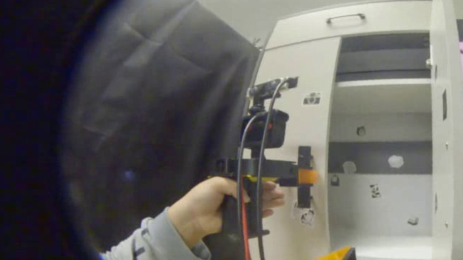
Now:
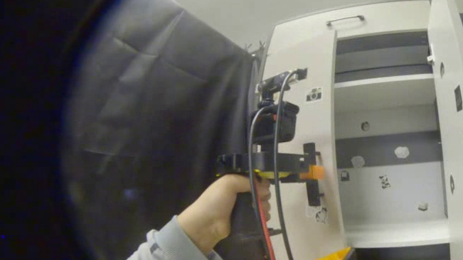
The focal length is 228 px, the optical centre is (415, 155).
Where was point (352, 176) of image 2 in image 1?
[342, 182]
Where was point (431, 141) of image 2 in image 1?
[425, 153]
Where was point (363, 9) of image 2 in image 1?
[367, 7]
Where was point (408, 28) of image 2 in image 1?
[409, 29]
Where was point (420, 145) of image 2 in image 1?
[415, 156]
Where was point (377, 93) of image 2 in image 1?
[372, 97]
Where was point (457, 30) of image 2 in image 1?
[450, 31]
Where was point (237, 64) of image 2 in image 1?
[242, 57]
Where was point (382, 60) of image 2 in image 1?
[384, 62]
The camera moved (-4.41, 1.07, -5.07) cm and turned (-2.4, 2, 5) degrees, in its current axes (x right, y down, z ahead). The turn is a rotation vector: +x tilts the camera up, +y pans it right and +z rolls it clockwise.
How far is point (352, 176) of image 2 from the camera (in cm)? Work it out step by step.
Same point in image 1: (342, 182)
Lens distortion: too large to triangulate
Estimated depth ≈ 82.3 cm
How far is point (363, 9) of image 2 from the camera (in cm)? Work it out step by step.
Same point in image 1: (367, 7)
Lens distortion: too large to triangulate
Estimated depth ≈ 54.9 cm
